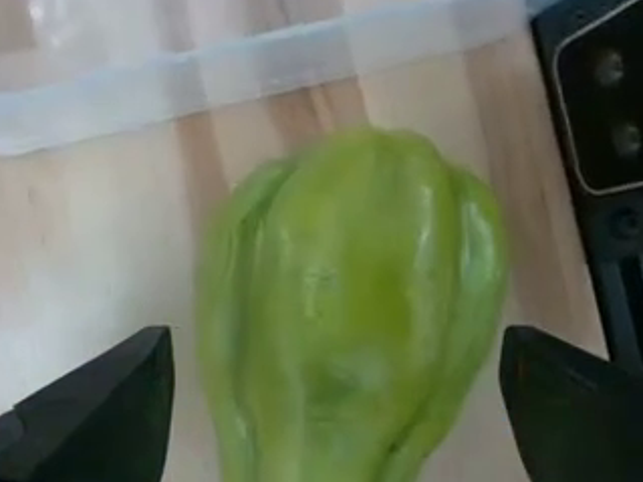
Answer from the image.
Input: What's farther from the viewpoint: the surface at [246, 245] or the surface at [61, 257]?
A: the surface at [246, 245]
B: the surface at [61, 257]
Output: B
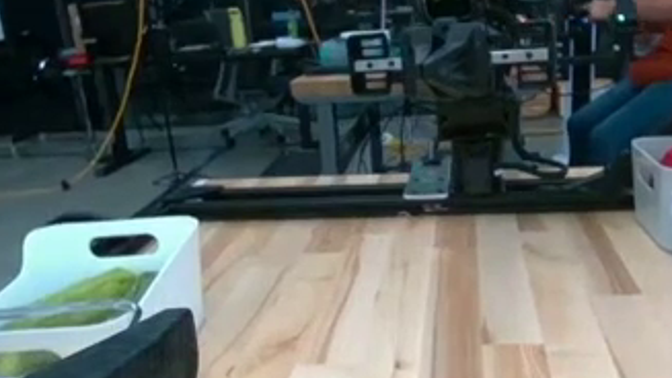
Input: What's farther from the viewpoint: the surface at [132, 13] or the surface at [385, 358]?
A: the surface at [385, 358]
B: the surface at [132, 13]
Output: B
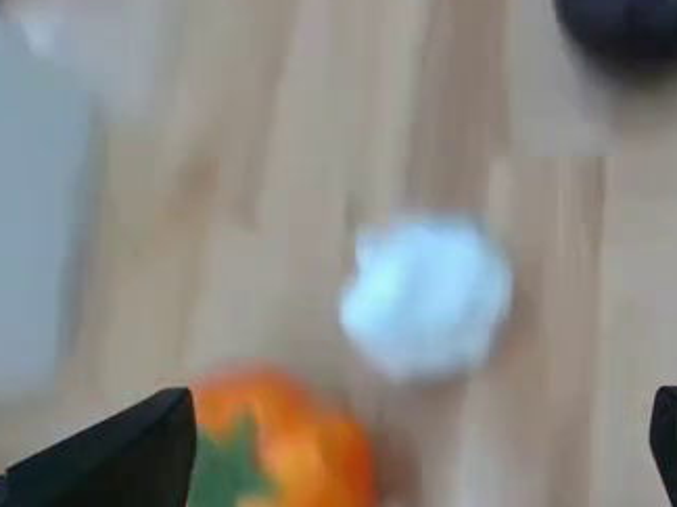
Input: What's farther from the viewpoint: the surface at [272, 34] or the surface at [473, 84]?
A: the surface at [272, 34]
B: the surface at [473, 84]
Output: A
